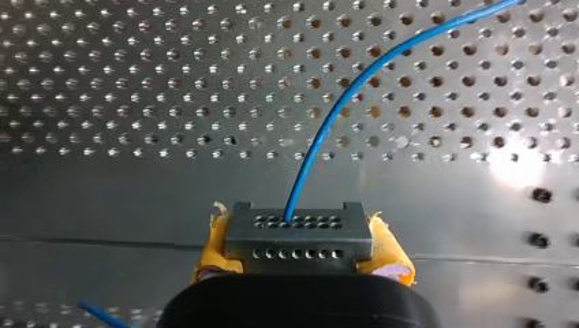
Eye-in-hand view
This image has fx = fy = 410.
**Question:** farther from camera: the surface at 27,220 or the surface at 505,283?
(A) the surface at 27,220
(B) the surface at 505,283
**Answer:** (A)

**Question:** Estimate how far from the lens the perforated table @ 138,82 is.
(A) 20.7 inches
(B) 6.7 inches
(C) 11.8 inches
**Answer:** (C)

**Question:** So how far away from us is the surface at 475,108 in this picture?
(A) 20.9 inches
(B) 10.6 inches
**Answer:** (B)

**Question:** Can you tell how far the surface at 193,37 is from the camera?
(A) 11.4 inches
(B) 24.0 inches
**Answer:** (A)

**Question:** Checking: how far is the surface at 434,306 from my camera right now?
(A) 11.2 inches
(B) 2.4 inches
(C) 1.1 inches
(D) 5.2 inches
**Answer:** (A)

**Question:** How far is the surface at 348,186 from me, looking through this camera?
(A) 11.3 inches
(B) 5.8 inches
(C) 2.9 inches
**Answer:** (A)

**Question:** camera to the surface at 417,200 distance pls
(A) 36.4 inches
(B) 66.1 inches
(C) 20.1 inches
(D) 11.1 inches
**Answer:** (D)

